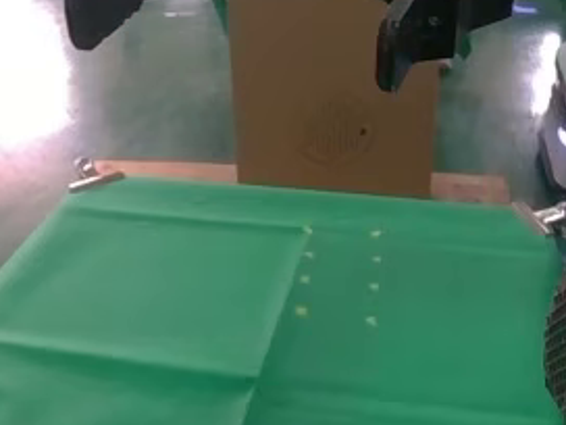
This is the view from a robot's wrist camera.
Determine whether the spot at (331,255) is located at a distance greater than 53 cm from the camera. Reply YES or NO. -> YES
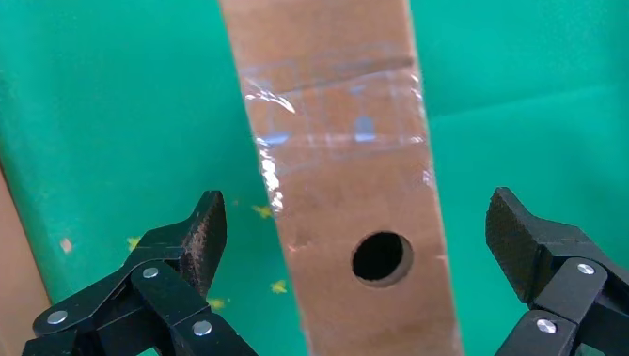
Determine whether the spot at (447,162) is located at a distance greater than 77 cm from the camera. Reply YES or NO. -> NO
